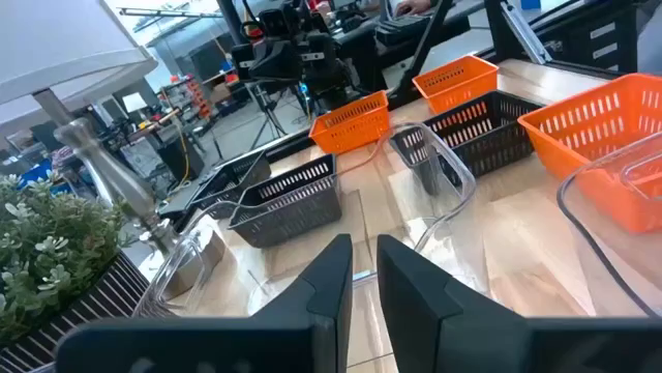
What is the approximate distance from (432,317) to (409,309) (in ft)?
0.045

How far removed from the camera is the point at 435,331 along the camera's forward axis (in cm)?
6.1

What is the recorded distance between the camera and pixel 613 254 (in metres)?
0.220

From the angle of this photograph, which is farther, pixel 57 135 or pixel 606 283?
pixel 57 135

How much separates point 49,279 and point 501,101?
52.6 centimetres

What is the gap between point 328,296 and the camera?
0.215 ft

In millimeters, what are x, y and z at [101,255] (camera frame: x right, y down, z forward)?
(-213, 60, 304)

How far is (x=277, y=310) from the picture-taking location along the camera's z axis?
60 mm

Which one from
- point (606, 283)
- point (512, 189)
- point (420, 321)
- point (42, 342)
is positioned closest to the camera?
point (420, 321)

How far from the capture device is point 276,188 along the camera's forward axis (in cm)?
55.7

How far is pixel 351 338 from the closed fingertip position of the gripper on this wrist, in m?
0.175

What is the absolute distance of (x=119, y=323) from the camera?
3.5 cm

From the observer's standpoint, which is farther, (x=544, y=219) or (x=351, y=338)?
(x=544, y=219)

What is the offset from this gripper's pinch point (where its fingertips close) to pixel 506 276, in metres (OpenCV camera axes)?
(0.127, 0.049, 0.154)

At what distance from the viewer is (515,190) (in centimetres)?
34.7

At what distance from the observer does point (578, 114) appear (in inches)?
13.63

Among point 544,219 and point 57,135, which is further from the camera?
point 57,135

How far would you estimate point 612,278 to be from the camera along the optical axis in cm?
22.3

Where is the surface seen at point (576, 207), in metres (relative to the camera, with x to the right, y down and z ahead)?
(0.189, 0.014, 0.259)

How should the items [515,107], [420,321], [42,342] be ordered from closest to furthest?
[420,321]
[42,342]
[515,107]

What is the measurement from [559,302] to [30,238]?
392mm

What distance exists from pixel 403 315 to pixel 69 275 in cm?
30.3

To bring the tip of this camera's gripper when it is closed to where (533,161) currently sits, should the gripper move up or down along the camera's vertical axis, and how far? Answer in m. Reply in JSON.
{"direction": "up", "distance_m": 0.051}

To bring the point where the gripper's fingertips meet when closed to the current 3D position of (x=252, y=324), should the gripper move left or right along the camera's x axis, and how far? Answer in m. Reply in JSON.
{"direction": "left", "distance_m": 0.019}

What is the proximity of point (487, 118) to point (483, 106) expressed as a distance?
20mm

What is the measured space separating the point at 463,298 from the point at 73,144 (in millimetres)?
484

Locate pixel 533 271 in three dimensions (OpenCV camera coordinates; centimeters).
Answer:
(15.6, 6.4, 26.0)
